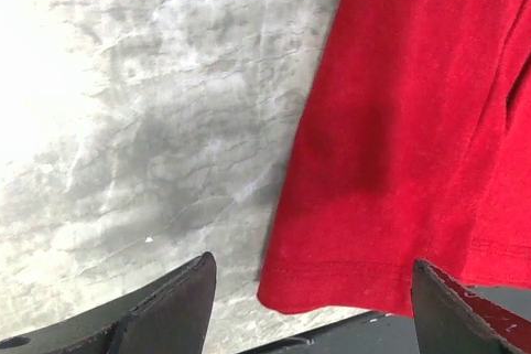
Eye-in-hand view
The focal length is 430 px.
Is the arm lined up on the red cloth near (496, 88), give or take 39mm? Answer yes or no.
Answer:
no
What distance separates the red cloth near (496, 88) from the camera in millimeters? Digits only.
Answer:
193
